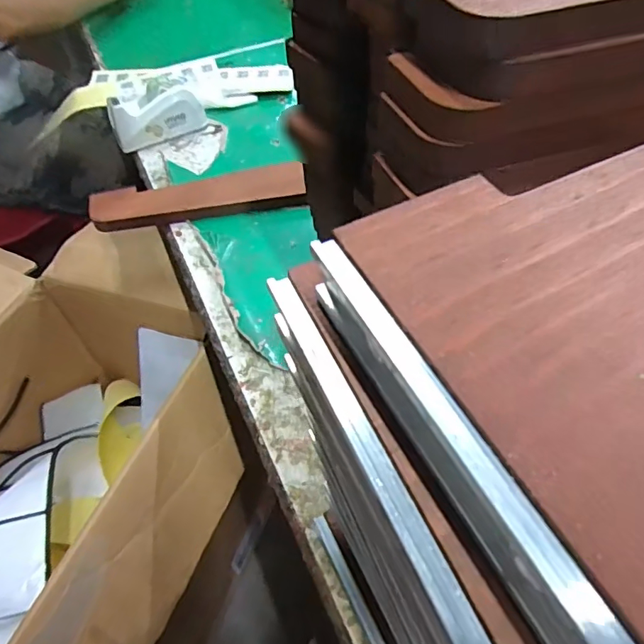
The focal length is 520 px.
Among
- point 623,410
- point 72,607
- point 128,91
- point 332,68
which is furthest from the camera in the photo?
point 128,91

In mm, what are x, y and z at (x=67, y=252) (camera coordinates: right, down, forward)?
(-344, -94, 709)

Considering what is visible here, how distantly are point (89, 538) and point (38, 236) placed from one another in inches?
29.71

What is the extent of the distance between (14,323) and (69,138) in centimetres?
46.0

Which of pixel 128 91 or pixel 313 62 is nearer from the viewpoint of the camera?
pixel 313 62

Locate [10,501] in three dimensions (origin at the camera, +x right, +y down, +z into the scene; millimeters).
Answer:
(-364, 209, 612)

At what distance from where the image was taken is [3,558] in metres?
0.545

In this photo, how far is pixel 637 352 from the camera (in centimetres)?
7.6

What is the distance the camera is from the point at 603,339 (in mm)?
78

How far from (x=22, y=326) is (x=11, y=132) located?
46.2cm

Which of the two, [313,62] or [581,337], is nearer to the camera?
[581,337]

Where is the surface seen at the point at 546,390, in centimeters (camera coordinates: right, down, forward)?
(3.1, 1.0, 7.3)

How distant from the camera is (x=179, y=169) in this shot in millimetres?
648

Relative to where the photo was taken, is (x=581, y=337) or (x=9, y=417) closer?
(x=581, y=337)

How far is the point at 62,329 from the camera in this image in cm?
73.1

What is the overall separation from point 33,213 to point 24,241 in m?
0.075

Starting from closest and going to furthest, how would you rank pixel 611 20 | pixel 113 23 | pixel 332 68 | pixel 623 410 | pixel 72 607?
pixel 623 410 → pixel 611 20 → pixel 332 68 → pixel 72 607 → pixel 113 23

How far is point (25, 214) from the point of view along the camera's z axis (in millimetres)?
1036

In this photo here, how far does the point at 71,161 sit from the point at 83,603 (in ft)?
2.572

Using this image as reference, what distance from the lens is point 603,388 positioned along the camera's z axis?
0.073 metres

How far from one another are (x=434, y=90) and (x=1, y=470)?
2.266 ft

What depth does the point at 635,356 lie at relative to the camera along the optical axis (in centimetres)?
7.6

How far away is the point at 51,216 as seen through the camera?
1.053 m
